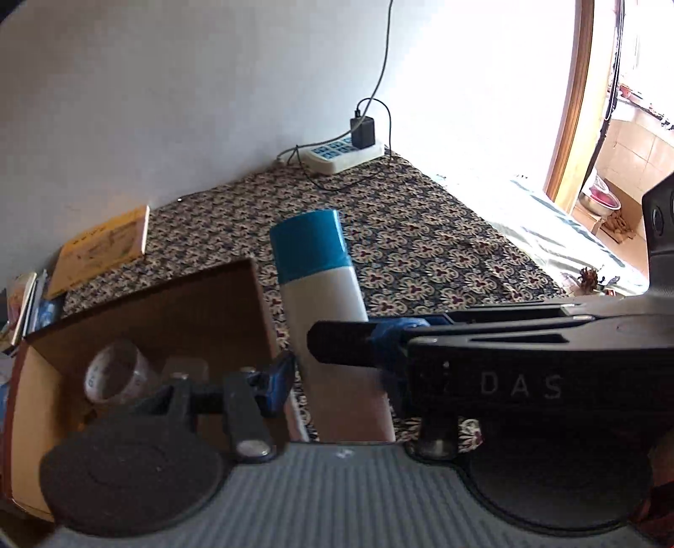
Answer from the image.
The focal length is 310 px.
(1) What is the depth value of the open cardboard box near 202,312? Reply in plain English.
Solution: Along the camera's viewing axis, the open cardboard box near 202,312 is 301 mm out.
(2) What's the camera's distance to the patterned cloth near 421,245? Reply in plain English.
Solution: The camera sees the patterned cloth near 421,245 at a depth of 452 mm.
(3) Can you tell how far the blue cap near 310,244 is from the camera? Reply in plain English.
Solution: The z-distance from the camera to the blue cap near 310,244 is 124 mm.
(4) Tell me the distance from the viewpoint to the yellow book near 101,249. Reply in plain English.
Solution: Measured from the camera, the yellow book near 101,249 is 471 mm away.
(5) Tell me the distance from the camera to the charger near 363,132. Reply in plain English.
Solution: Relative to the camera, the charger near 363,132 sits at a depth of 596 mm.
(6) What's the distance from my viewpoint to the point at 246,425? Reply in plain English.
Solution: From the viewpoint of this photo, the point at 246,425 is 68 mm away.
